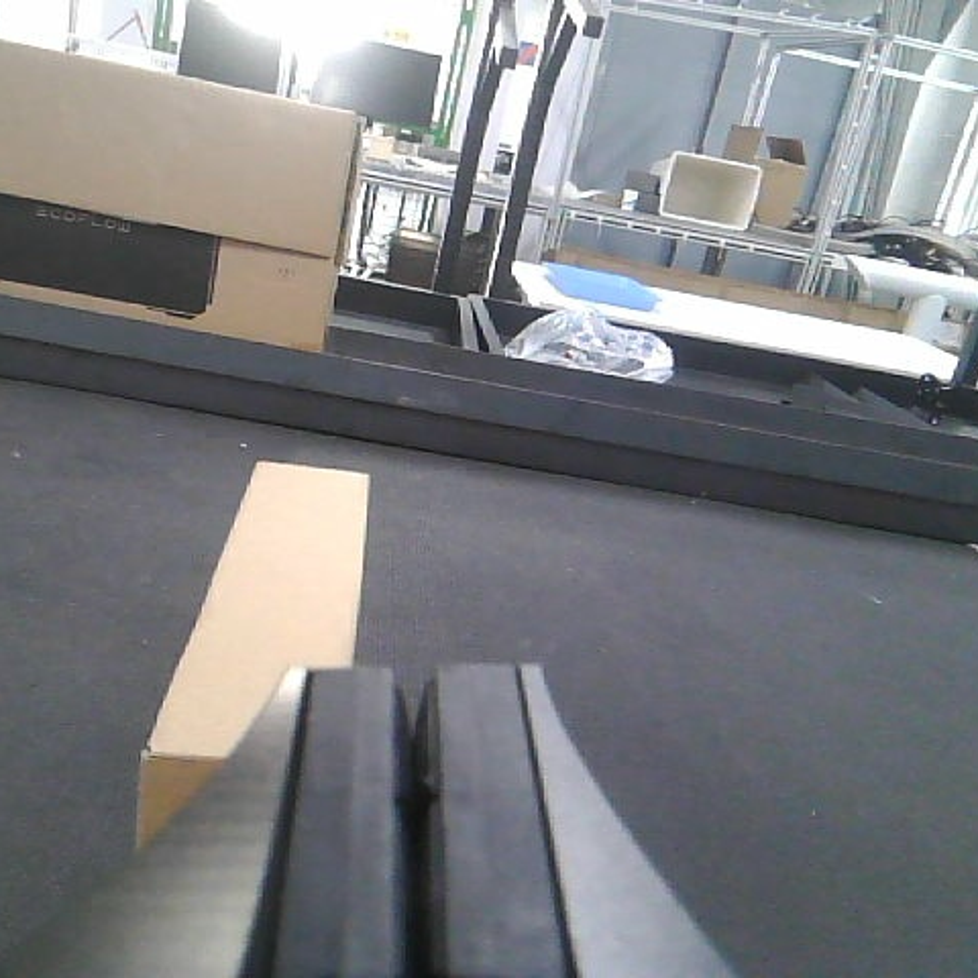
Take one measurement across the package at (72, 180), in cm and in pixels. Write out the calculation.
Real size ~ 21.6 cm
Endpoints: (50, 300), (94, 62)
Size in pixels = sqrt((94 - 50)**2 + (300 - 62)**2) = 242 px
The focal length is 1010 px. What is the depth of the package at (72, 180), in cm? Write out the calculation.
Depth = focal length * real size / size in pixels = 1010 * 21.6 / 242 = 90.1 cm
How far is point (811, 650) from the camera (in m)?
0.73
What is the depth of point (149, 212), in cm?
92.3
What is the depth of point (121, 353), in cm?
93.4
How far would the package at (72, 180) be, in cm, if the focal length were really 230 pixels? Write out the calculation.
Depth = focal length * real size / size in pixels = 230 * 21.6 / 242 = 20.5 cm
